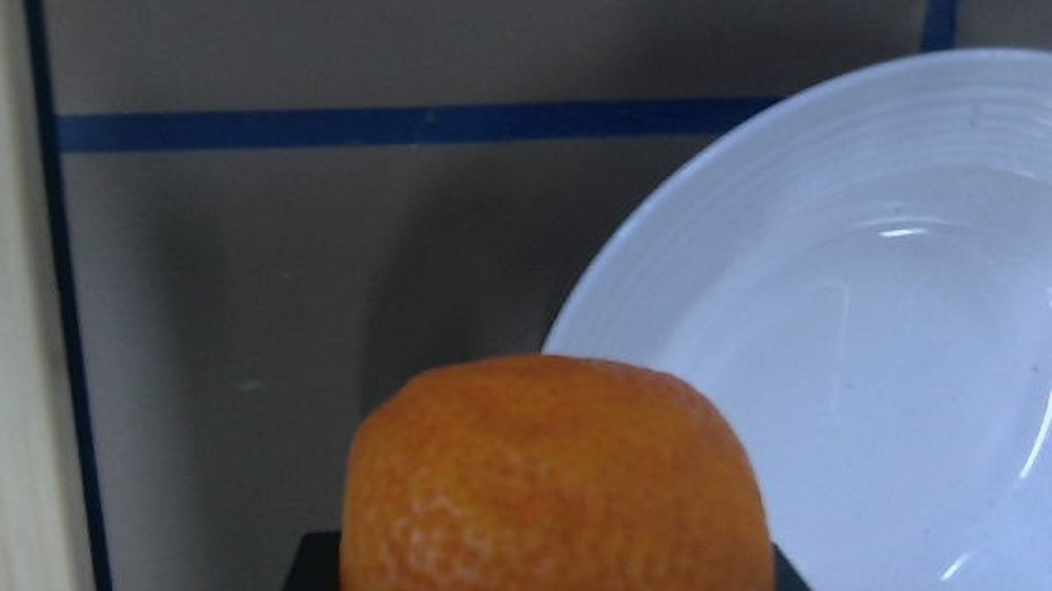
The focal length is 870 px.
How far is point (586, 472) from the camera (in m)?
0.122
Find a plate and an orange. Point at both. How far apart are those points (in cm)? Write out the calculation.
Plate: pixel (865, 352), depth ~ 25.2 cm
Orange: pixel (551, 552), depth ~ 11.5 cm
Offset in the image plane ~ 10.7 cm
Depth offset = 25.2 - 11.5 = 13.7 cm
Straight-line distance = sqrt(offset in the image plane**2 + depth offset**2) = sqrt(10.7**2 + 13.7**2) = 17.4 cm
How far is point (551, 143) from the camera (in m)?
0.234
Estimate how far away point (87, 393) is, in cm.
24.1
